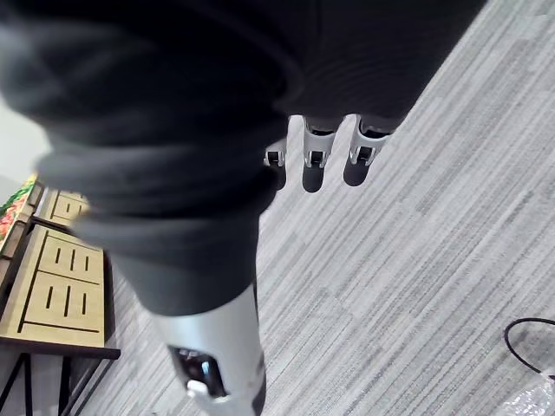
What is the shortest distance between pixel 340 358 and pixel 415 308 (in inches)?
9.18

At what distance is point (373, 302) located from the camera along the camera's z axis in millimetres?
682

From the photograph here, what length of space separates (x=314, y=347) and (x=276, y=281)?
0.841 feet

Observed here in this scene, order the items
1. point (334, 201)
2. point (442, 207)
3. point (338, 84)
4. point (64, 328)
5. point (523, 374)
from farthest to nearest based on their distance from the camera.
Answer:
1. point (64, 328)
2. point (334, 201)
3. point (442, 207)
4. point (523, 374)
5. point (338, 84)

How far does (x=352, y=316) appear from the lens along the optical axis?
27.72 inches

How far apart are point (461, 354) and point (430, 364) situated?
6.4 cm

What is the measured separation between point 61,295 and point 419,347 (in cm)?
181.5

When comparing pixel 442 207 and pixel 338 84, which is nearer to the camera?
pixel 338 84

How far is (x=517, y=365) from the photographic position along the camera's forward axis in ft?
1.544

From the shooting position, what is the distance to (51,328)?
52.10 inches

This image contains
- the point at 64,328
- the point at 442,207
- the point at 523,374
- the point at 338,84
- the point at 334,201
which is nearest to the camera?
the point at 338,84

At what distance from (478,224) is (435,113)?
36.0 centimetres

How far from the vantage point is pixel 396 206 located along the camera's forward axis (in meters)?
0.735

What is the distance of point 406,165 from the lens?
76.2 cm

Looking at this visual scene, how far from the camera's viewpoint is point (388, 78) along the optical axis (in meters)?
0.060

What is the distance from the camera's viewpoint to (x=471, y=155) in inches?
25.93

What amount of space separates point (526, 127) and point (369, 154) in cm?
71.9

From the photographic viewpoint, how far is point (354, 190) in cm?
85.4

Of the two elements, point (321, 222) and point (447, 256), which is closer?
point (447, 256)

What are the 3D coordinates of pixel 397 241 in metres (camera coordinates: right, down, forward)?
(0.337, 0.061, 0.697)

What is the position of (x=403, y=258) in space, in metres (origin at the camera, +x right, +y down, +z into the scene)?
(0.341, 0.103, 0.672)

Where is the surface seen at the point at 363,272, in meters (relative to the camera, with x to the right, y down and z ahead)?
(0.258, 0.150, 0.727)

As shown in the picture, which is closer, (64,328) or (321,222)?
(321,222)
